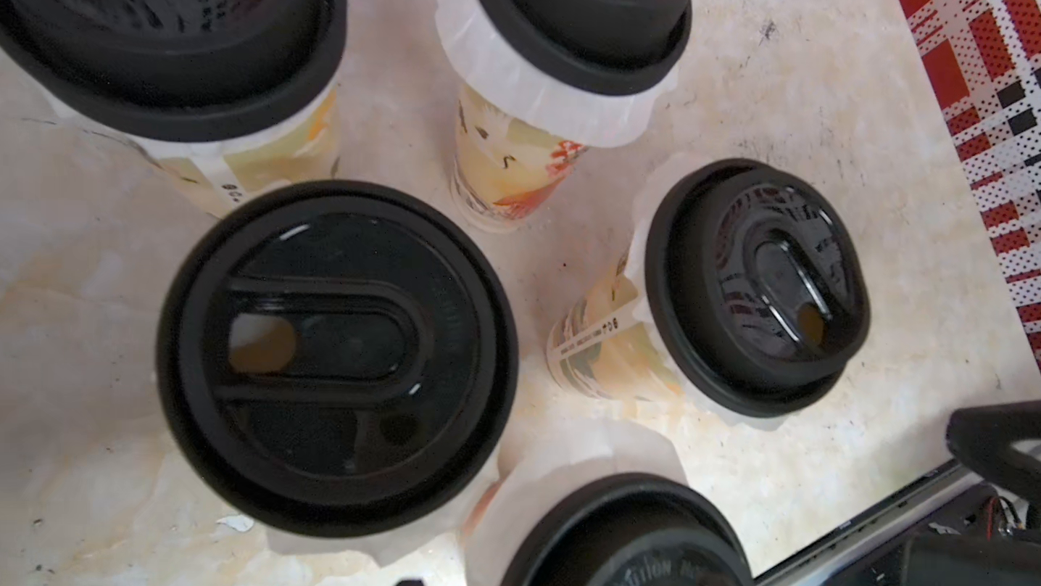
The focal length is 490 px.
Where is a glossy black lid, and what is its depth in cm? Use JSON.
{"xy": [756, 286], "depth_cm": 16.4}
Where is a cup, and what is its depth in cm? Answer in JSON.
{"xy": [171, 17], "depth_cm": 12.1}
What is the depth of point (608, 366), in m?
0.236
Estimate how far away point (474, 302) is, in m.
0.130
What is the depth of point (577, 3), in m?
0.152
